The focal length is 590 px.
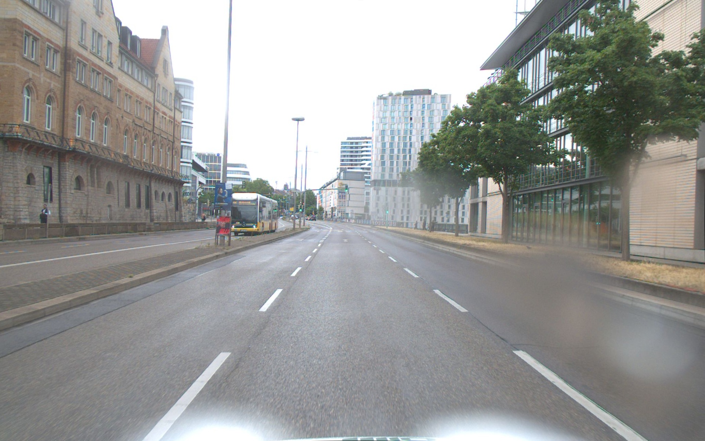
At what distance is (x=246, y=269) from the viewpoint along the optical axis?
18.1 meters

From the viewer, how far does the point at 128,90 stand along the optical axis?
56.2 meters

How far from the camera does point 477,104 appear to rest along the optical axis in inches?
1377

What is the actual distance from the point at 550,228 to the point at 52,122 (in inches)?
1452

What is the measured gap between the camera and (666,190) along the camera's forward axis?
90.3ft

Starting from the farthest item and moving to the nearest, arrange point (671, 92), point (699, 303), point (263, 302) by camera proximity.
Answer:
point (671, 92) > point (263, 302) > point (699, 303)

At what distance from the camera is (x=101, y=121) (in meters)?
48.9

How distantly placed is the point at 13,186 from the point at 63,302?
31.9 metres

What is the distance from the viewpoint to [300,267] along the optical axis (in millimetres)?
19679

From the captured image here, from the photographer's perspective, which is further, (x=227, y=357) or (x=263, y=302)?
(x=263, y=302)

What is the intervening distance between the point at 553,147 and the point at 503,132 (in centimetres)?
566

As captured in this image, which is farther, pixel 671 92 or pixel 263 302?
pixel 671 92

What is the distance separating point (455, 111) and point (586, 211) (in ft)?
35.6

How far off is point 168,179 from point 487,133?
47.5m

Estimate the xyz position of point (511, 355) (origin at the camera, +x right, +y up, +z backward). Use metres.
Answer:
(1.78, -1.54, -6.90)

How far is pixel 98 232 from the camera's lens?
40266 mm

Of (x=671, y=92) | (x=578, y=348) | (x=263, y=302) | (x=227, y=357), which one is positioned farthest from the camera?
(x=671, y=92)

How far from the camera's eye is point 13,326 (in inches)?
315

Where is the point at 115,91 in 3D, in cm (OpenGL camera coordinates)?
(-2119, 1042, -5169)

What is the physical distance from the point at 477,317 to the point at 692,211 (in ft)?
66.7

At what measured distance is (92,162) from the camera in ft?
153

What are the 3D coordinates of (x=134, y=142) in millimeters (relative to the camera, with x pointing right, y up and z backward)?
(-22028, 6972, -58299)

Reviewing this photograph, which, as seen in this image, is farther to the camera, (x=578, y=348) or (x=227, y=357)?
(x=578, y=348)
